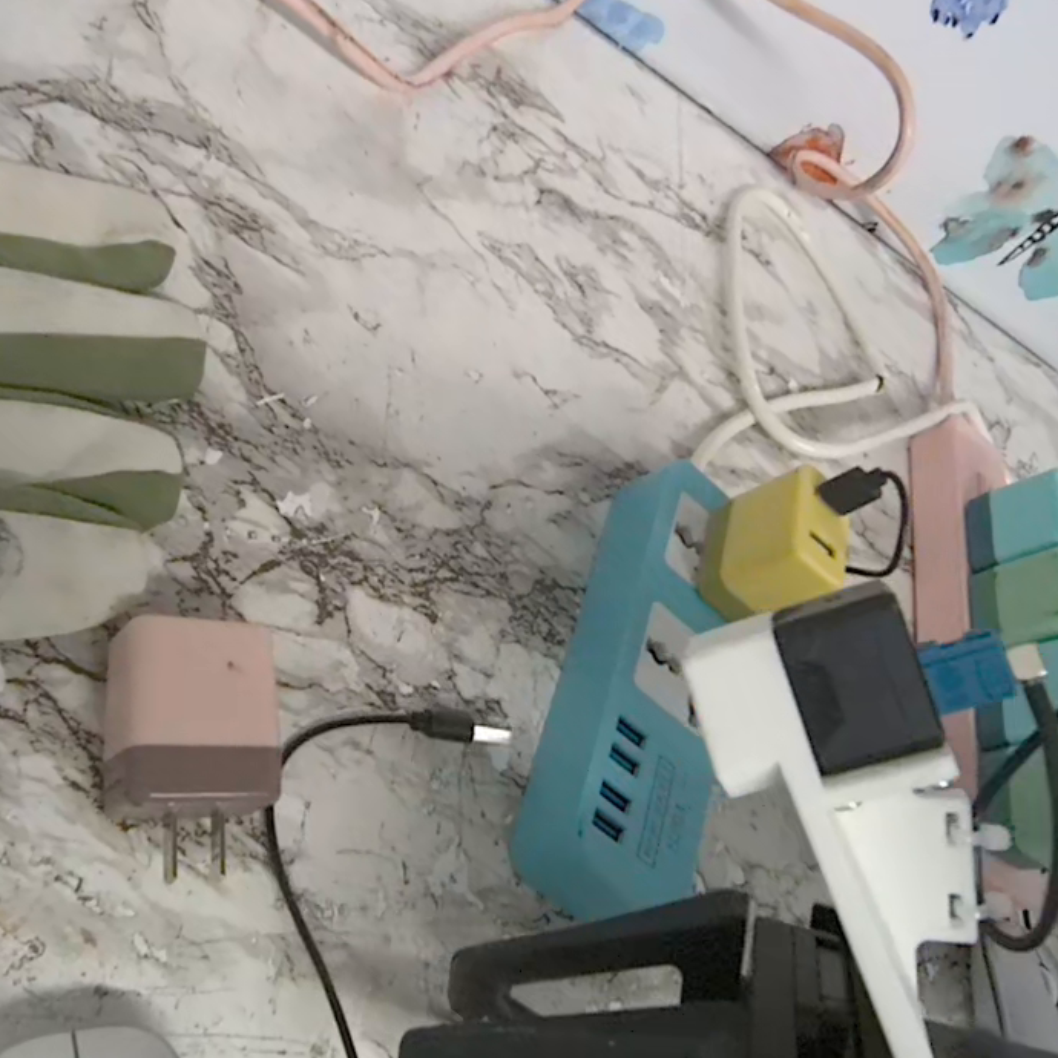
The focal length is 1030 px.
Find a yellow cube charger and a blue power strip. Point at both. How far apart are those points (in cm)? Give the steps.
Yellow cube charger: pixel (773, 561), depth ≈ 34.5 cm
Blue power strip: pixel (609, 824), depth ≈ 31.5 cm
Offset across the image ≈ 9.5 cm
Depth offset = 34.5 − 31.5 = 3.0 cm
Straight-line distance = √(offset across the image² + depth offset²) = √(9.5² + 3.0²) = 10.0 cm
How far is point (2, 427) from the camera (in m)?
0.272
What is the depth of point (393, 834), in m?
0.307
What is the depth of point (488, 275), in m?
0.419
